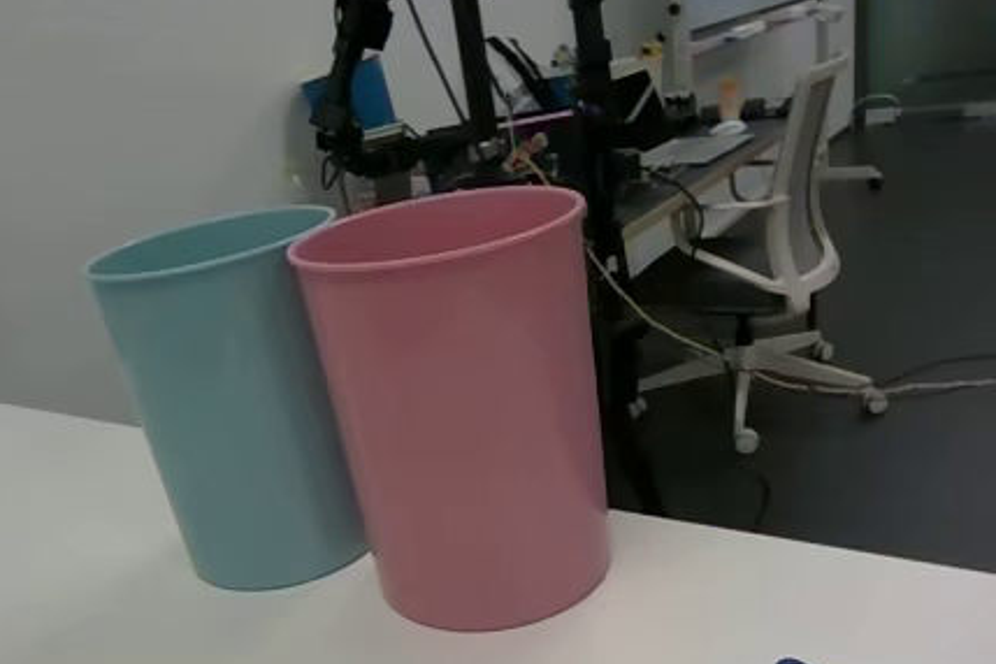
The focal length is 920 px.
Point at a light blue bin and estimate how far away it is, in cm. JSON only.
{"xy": [231, 398], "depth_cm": 54.9}
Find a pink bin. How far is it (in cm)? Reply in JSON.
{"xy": [460, 409], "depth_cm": 46.4}
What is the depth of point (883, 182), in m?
4.663
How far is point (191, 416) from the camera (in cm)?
55.7
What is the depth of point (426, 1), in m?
2.375
